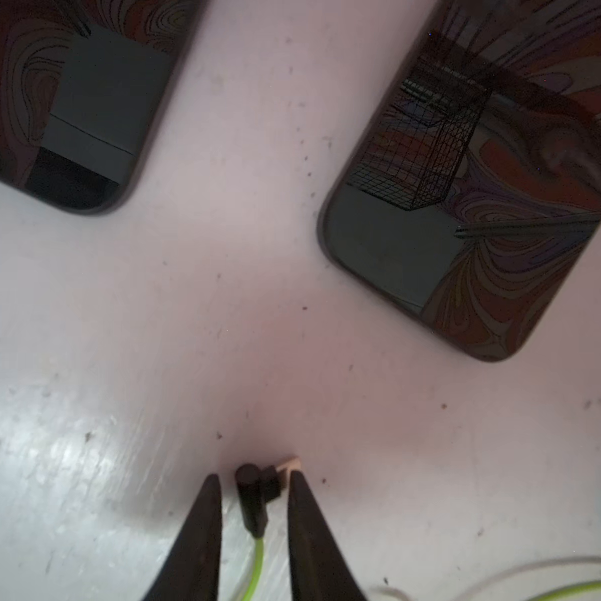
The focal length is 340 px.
The phone at [529, 101] appears at a camera distance of 3.7 inches.
The lateral correction needed for the phone at [529, 101] is to the right.
In end-effector coordinates, the vertical delta from the gripper's pointing axis to the phone at [529, 101] is 3.6 inches up.
